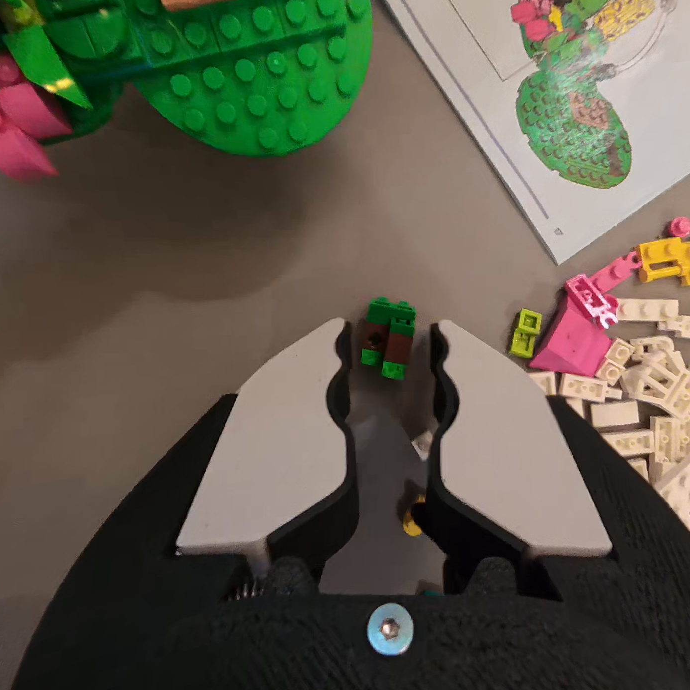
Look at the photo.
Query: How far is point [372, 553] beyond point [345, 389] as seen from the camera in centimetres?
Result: 4.4
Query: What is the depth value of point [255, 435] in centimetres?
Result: 8.5
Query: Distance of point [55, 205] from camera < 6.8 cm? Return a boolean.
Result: false
